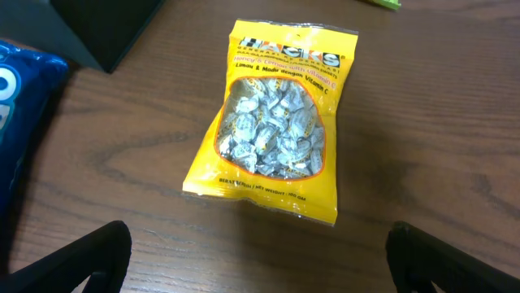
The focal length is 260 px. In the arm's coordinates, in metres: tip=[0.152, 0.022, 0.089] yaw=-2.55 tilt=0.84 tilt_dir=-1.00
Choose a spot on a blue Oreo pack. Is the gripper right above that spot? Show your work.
Blue Oreo pack: at (33, 70)
Spot straight below the gripper: (254, 251)
Offset right in the image ≈ -0.175 m
Offset up in the image ≈ 0.128 m
Image right, in the arm's axes = (cos(yaw), sin(yaw)) = (cos(-2.55), sin(-2.55)) = (-0.830, -0.558)
Image up, in the arm's axes = (-sin(yaw), cos(yaw)) = (0.558, -0.830)
Move = offset right × image right + offset up × image up = -0.175 × (-0.830, -0.558) + 0.128 × (0.558, -0.830) = (0.217, -0.009) m
Goal = tip + move = (0.152, 0.022) + (0.217, -0.009) = (0.369, 0.013) m
Length of the move = √(0.217² + (-0.009)²) = 0.217 m
Lined up (within 0.02 m)? 0.217 ≥ 0.02, so no
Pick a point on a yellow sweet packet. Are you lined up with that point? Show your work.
Yellow sweet packet: at (264, 162)
Spot straight below the gripper: (254, 251)
Offset right in the image ≈ 0.006 m
Offset up in the image ≈ 0.057 m
Image right, in the arm's axes = (cos(yaw), sin(yaw)) = (cos(-2.55), sin(-2.55)) = (-0.830, -0.558)
Image up, in the arm's axes = (-sin(yaw), cos(yaw)) = (0.558, -0.830)
Move = offset right × image right + offset up × image up = 0.006 × (-0.830, -0.558) + 0.057 × (0.558, -0.830) = (0.027, -0.051) m
Goal = tip + move = (0.152, 0.022) + (0.027, -0.051) = (0.179, -0.029) m
Length of the move = √(0.027² + (-0.051)²) = 0.058 m
Lined up (within 0.02 m)? 0.058 ≥ 0.02, so no
